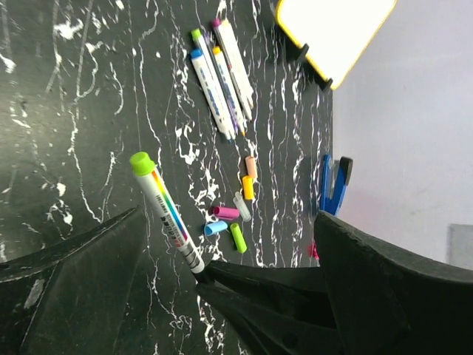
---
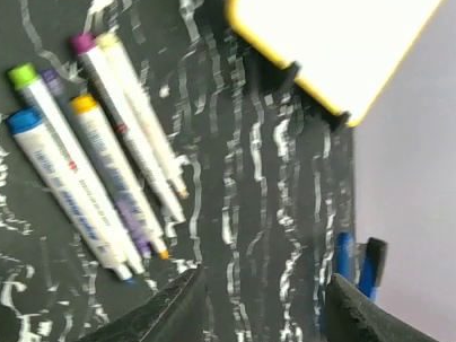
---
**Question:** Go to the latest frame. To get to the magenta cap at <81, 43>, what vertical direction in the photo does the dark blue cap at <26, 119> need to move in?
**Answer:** up

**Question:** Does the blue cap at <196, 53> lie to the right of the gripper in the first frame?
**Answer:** no

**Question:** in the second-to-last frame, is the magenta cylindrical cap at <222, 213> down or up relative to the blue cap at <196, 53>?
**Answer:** down

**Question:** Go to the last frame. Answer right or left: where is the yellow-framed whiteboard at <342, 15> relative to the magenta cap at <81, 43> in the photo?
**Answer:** right

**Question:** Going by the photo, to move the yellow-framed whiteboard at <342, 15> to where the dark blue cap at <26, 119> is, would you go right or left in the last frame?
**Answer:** left

